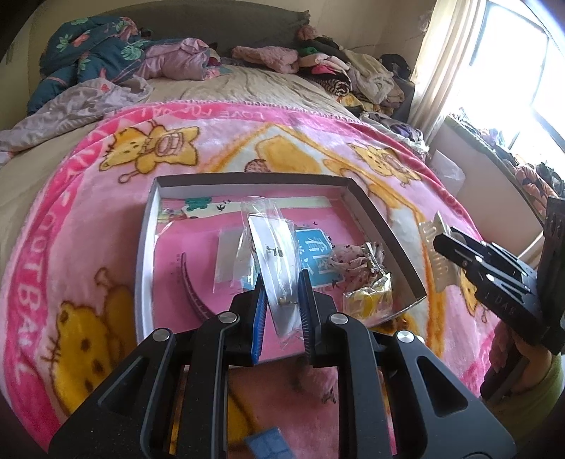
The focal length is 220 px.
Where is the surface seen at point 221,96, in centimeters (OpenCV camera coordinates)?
(-21.8, -46.8, 67.1)

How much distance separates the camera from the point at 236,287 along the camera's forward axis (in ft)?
0.692

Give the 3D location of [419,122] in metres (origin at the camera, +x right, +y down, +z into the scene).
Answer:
(1.140, -0.856, 1.398)

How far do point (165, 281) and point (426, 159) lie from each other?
1816 mm

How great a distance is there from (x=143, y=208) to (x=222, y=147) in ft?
0.661

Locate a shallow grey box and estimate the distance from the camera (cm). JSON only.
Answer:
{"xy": [146, 247], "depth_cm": 19.1}

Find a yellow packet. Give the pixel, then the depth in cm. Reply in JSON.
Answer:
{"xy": [370, 299], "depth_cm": 20.5}

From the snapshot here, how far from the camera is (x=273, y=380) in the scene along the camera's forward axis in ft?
0.522

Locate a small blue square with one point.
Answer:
[268,446]

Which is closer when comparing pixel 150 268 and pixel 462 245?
pixel 462 245

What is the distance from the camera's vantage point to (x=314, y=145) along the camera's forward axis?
0.492m

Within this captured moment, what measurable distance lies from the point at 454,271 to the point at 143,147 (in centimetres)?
50.4

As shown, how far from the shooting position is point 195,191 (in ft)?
0.911

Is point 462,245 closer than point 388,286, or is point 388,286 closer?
point 462,245

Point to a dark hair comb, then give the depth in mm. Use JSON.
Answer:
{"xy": [192, 289], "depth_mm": 173}

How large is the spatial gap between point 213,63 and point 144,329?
1.614m

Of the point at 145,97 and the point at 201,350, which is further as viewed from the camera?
the point at 145,97

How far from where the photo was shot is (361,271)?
23.4cm

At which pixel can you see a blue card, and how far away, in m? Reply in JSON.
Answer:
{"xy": [314, 247], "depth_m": 0.271}

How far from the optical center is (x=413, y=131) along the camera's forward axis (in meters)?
1.258

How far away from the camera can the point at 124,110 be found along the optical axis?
0.421 meters

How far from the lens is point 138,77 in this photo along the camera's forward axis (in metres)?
0.601

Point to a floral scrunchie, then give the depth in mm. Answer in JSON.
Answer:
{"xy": [354, 262], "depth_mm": 234}
